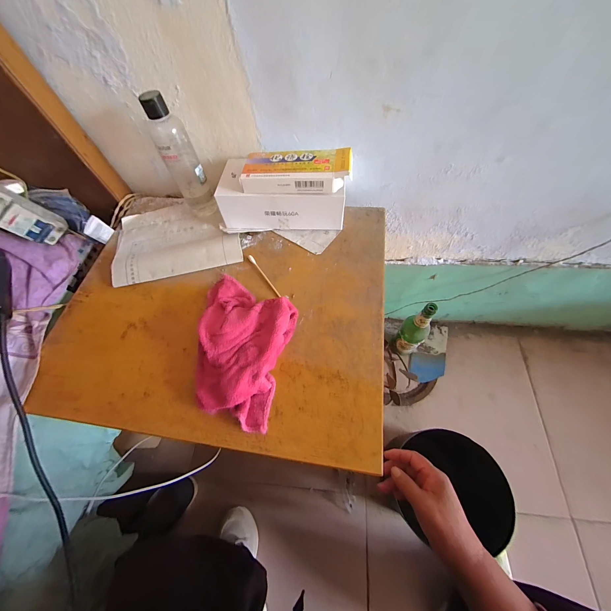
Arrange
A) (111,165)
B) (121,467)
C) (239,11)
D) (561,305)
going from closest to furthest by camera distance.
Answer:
(239,11) → (111,165) → (121,467) → (561,305)

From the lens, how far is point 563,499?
64.0 cm

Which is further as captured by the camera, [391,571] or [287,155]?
[391,571]

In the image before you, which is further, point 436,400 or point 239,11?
point 436,400

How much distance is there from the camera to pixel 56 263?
0.385 meters

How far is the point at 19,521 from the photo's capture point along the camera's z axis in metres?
0.306

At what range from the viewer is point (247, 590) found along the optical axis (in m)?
0.508

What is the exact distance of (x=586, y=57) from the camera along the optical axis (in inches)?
10.65

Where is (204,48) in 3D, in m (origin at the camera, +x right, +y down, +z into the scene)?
(-0.114, -0.289, 0.288)

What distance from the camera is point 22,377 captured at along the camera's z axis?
31.5 centimetres

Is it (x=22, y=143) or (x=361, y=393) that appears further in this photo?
(x=22, y=143)

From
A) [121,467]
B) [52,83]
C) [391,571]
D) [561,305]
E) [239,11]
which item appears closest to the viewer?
[239,11]

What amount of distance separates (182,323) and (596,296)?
93.0 centimetres

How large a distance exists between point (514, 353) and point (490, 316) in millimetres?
131

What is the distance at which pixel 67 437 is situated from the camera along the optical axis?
372 mm

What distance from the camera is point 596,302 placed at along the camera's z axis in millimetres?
662

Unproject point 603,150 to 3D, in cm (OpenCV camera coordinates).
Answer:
(41.6, -21.7, 35.9)

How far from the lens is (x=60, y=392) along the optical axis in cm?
30.9

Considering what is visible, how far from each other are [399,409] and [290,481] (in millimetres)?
366

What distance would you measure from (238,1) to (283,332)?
339 millimetres

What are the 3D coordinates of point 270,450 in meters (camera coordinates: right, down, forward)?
(-0.036, 0.150, 0.266)

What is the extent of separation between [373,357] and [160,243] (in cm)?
35.5

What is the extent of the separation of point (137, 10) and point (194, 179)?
0.166m
